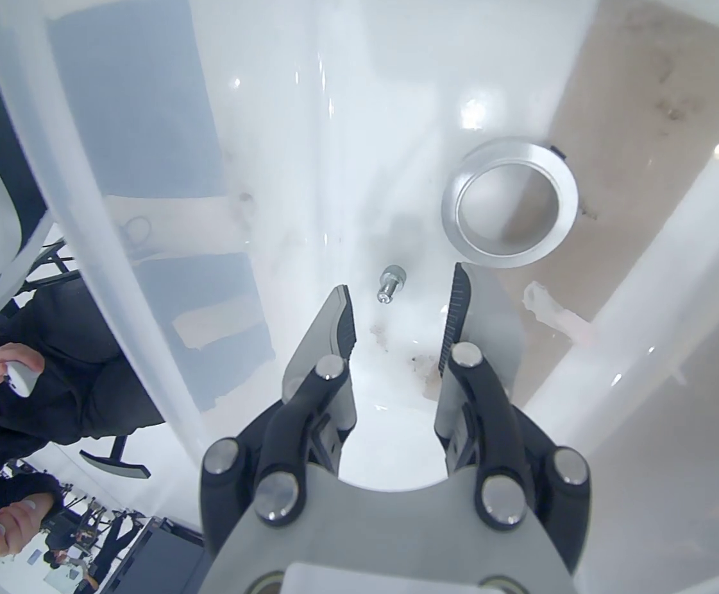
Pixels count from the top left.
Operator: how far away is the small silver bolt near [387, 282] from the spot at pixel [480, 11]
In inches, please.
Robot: ~4.3 in
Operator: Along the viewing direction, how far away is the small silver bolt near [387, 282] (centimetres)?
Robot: Looks like 15.2 cm.
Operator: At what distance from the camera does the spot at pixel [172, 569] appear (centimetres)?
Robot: About 318.0 cm.
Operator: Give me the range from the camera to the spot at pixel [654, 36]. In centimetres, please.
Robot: Approximately 8.0 cm.
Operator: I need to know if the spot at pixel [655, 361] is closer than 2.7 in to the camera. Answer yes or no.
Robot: no
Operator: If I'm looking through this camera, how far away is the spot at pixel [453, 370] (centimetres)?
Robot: It's roughly 8.4 cm from the lens.
